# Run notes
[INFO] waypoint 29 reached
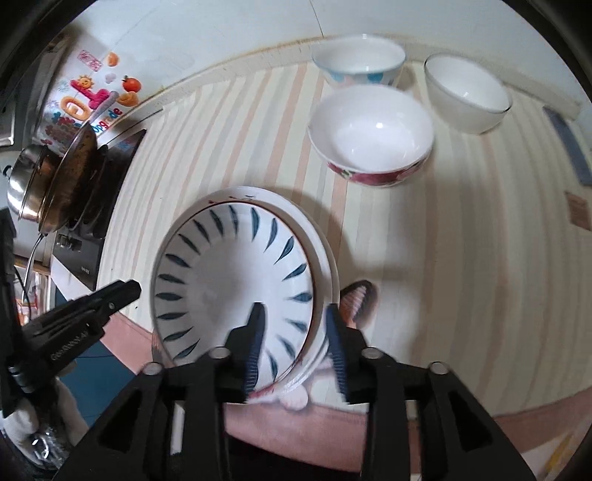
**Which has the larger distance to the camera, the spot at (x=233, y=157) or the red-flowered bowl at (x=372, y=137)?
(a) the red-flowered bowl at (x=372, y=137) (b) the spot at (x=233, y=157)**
(b) the spot at (x=233, y=157)

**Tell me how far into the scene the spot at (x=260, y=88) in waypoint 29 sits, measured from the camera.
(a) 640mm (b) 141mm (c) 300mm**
(c) 300mm

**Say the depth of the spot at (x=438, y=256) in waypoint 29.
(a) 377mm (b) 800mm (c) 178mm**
(c) 178mm

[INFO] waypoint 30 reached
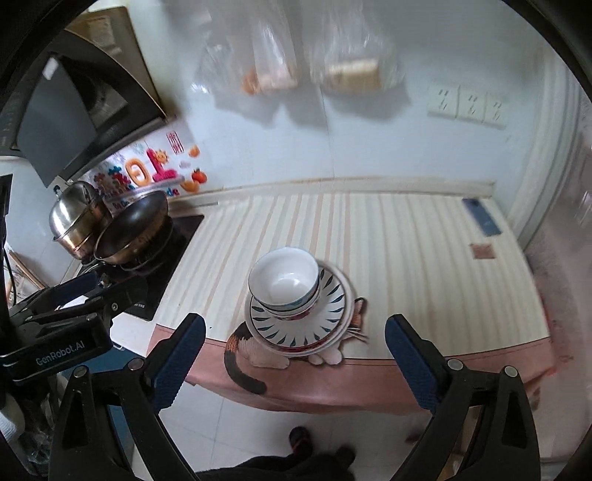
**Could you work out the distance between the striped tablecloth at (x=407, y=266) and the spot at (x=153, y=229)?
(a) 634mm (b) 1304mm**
(a) 634mm

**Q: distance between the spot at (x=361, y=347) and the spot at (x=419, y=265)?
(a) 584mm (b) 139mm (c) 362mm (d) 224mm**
(d) 224mm

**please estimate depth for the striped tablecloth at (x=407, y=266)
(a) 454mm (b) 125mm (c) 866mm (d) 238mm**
(a) 454mm

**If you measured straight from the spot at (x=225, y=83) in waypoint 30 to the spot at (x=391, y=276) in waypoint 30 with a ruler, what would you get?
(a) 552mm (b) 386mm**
(a) 552mm

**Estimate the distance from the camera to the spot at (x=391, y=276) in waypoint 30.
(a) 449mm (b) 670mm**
(a) 449mm

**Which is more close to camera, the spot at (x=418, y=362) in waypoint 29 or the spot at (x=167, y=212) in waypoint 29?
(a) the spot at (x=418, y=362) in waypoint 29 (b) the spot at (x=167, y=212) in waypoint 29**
(a) the spot at (x=418, y=362) in waypoint 29

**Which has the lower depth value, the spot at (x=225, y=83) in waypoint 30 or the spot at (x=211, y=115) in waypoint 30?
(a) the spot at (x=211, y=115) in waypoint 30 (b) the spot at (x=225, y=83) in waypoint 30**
(b) the spot at (x=225, y=83) in waypoint 30

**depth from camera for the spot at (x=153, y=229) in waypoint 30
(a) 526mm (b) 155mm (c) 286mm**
(a) 526mm

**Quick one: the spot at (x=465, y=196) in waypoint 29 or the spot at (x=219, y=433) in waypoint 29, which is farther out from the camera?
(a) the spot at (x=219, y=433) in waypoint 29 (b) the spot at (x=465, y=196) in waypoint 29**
(b) the spot at (x=465, y=196) in waypoint 29

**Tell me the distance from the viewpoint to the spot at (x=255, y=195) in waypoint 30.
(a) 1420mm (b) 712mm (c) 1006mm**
(b) 712mm

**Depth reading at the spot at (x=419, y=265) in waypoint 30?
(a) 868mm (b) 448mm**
(b) 448mm

